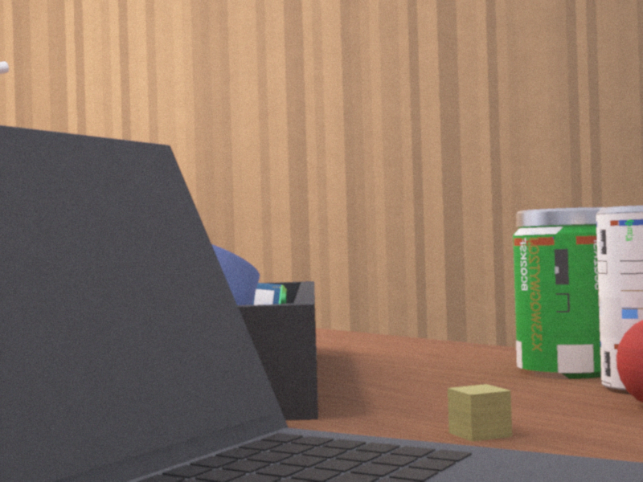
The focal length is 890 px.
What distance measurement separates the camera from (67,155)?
1.524ft

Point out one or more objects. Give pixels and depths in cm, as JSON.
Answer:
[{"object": "cube", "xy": [480, 412], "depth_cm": 50.4}, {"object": "jar", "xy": [557, 293], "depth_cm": 71.0}]

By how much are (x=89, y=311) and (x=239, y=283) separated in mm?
253

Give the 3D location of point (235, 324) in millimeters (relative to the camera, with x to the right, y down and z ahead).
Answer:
(-49, 47, 508)

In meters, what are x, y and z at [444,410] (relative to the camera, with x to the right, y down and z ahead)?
(0.082, 0.113, 0.599)

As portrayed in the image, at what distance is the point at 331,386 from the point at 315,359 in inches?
5.47

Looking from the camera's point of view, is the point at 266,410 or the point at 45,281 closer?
the point at 45,281

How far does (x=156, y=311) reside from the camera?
460 mm

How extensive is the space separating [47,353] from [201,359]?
0.10 metres

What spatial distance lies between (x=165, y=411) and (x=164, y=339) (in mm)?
41

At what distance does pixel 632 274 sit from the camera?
62.9cm

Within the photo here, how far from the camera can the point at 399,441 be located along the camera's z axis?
1.491ft

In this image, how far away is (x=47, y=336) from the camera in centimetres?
39.6

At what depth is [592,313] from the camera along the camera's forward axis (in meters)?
0.71

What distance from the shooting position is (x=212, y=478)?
0.39 metres

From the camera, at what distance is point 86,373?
403 millimetres

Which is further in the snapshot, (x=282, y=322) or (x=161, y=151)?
(x=282, y=322)

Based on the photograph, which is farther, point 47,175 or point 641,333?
point 641,333
